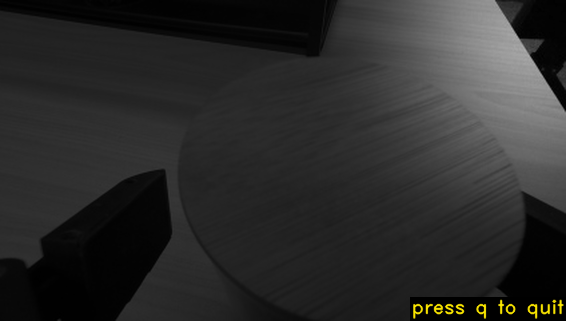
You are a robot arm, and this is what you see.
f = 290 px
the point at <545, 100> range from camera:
21.1 centimeters
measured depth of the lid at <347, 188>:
5.2 centimeters
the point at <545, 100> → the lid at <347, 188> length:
24.5 centimeters
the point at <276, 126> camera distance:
6.2 centimeters
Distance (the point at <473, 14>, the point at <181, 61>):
30.4 centimeters
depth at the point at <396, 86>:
7.1 centimeters
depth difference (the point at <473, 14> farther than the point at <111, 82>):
8.9 centimeters
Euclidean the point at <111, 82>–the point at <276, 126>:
20.7 centimeters
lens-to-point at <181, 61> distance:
23.5 centimeters
